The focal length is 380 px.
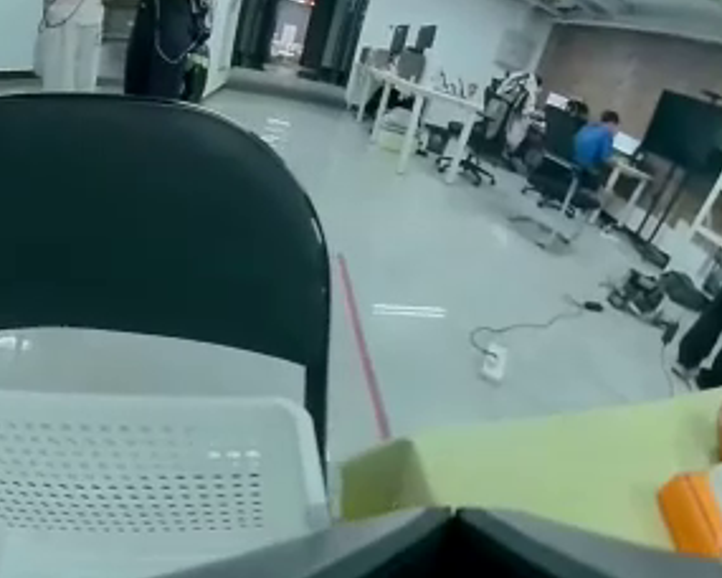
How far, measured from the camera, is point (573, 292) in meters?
2.014

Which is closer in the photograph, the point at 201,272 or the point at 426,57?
the point at 201,272

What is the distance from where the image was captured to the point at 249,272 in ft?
1.010

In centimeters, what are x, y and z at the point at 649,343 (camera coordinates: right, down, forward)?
(157.2, 28.6, 170.0)

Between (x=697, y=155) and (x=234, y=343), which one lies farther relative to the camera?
(x=697, y=155)

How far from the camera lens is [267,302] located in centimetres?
31.3

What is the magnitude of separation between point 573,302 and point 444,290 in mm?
825

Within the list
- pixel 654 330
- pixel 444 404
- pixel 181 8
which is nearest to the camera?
pixel 444 404

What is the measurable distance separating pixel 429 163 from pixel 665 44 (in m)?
3.367

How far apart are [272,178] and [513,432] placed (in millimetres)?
474

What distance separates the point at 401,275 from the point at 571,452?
130.8 cm

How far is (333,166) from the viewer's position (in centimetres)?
297.1

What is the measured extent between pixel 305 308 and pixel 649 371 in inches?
73.96

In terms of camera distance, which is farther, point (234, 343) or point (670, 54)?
point (670, 54)

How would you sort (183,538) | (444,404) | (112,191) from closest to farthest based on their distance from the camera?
(112,191)
(183,538)
(444,404)

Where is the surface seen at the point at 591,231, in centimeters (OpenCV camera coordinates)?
(224.6, -60.7, 331.7)

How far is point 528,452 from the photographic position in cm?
48.8

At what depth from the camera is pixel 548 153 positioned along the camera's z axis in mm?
2370

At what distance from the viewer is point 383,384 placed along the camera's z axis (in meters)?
1.163

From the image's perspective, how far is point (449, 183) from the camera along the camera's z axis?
334.7 centimetres

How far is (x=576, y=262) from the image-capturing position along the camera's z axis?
2474 mm

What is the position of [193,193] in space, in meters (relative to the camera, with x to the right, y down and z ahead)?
(-0.129, -0.073, 0.292)

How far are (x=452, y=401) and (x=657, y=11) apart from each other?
18.121ft
